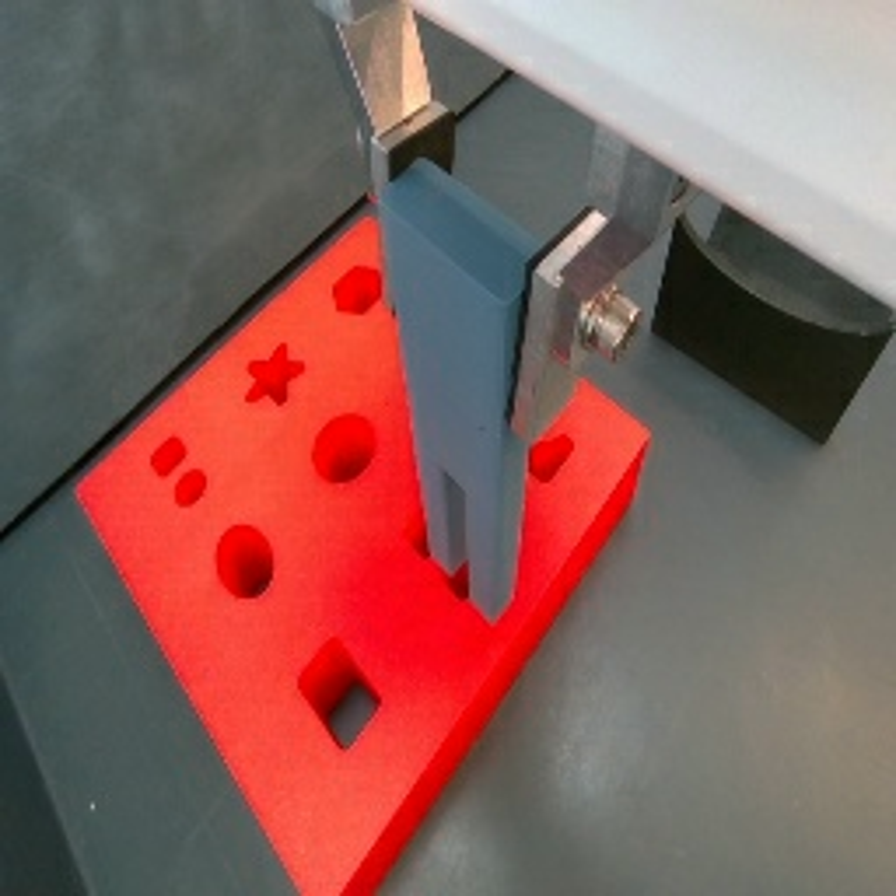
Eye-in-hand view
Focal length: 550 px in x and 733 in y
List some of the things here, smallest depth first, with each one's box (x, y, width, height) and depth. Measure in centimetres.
1. red shape sorter board: [77, 220, 571, 676], 28.6 cm
2. black curved block: [651, 214, 241, 227], 31.4 cm

